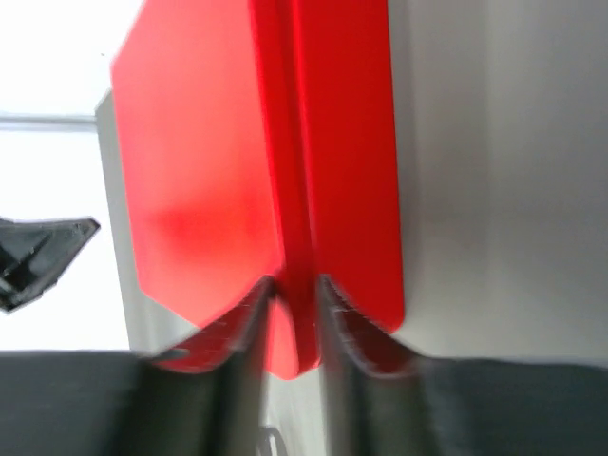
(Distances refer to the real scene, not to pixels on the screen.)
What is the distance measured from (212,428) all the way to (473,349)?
0.459 feet

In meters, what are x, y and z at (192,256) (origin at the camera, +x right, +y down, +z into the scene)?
(-0.066, 0.015, 0.219)

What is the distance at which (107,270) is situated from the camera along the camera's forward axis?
781 mm

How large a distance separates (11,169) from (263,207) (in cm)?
76.2

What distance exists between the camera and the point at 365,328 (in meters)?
0.092

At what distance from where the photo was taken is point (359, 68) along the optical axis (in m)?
0.152

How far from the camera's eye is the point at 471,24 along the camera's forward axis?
0.140 m

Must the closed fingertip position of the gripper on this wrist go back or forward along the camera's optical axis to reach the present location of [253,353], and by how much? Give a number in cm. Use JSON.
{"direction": "back", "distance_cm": 7.5}

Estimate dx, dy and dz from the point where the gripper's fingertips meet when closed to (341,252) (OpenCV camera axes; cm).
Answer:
(1.9, -1.1, 0.5)

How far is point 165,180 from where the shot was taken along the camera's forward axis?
0.241m

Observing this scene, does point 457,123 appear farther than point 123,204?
No

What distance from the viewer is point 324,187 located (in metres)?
0.146

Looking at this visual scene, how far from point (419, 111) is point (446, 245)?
60 mm

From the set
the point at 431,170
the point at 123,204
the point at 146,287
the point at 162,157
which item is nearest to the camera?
the point at 431,170

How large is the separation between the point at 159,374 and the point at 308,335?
0.121 metres

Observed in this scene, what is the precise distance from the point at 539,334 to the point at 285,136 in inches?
4.68

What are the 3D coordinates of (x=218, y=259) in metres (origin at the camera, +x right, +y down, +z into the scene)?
(-0.044, 0.015, 0.190)

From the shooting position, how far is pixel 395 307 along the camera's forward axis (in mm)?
177

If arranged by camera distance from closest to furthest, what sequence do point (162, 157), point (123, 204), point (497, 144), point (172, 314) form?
point (497, 144) → point (162, 157) → point (172, 314) → point (123, 204)

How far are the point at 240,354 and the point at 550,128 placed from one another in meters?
0.123

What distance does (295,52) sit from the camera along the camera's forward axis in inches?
5.34

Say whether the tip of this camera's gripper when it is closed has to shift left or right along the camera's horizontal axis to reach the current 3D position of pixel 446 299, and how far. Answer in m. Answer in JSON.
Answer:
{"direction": "right", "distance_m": 0.067}

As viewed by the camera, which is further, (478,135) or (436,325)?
(436,325)

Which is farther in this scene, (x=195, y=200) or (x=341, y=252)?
(x=195, y=200)

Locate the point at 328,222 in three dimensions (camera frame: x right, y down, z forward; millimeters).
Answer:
(10, -3, 148)

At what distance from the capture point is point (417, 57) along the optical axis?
0.523ft

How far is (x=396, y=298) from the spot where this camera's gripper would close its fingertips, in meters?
0.056
